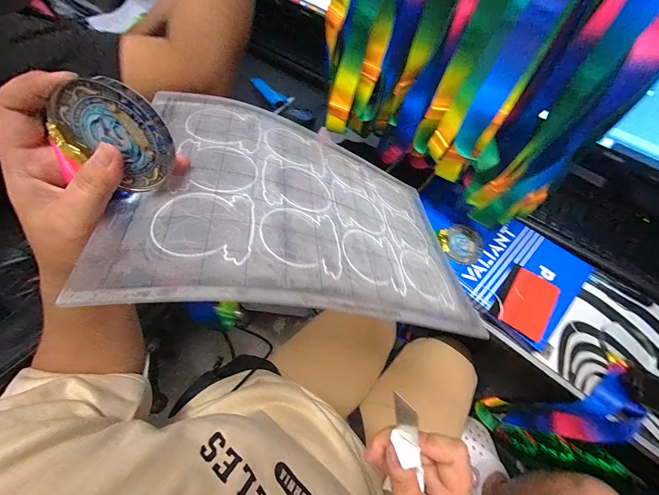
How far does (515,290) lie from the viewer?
0.42m

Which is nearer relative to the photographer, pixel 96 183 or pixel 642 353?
pixel 96 183

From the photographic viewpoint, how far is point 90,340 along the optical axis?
0.28 metres

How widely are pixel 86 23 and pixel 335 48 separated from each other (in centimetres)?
76.0

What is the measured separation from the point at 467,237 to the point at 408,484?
0.36 metres

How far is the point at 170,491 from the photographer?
0.20 metres

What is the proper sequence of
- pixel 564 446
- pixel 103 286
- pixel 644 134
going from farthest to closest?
pixel 564 446 → pixel 644 134 → pixel 103 286

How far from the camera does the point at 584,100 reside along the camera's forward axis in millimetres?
283

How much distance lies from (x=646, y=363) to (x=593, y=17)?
443 mm

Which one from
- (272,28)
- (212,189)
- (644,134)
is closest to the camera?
(212,189)

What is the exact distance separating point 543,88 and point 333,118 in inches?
10.52

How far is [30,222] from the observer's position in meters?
0.18

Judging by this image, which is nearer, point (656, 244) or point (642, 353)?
point (642, 353)

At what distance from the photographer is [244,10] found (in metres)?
0.33

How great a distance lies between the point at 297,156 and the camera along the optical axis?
0.28 meters

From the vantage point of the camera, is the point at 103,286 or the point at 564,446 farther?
the point at 564,446

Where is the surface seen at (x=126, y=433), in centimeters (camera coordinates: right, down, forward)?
(-15.0, 13.7, 21.0)

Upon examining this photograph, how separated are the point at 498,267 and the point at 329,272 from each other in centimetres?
35.8

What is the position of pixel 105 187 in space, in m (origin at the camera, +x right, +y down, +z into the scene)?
(-0.142, -0.038, 0.181)

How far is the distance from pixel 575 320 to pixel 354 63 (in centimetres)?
50.3

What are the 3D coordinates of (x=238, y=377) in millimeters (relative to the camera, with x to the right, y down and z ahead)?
(-153, 217, 478)

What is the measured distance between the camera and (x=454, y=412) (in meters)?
0.54

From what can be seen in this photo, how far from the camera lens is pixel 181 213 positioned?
19.4 cm
